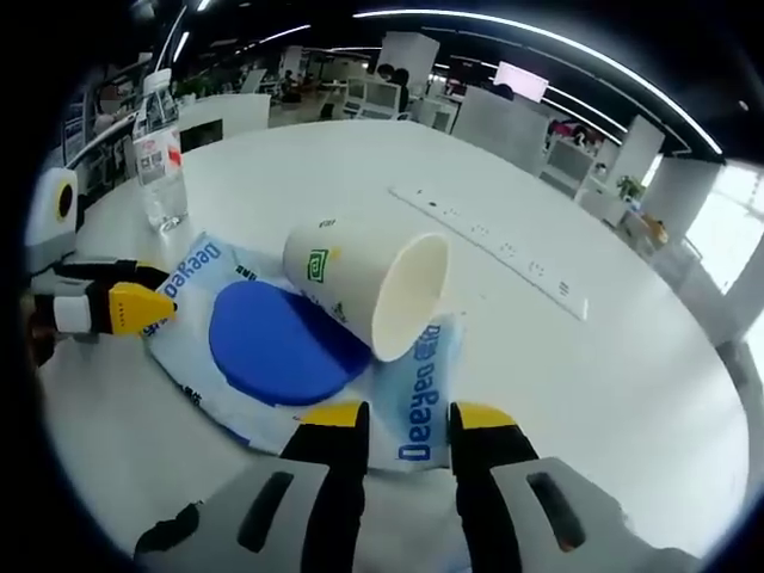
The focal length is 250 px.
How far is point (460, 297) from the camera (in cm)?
21.5
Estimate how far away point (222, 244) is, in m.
0.162
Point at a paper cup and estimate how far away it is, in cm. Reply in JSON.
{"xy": [377, 277], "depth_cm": 10.4}
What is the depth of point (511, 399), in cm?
15.8
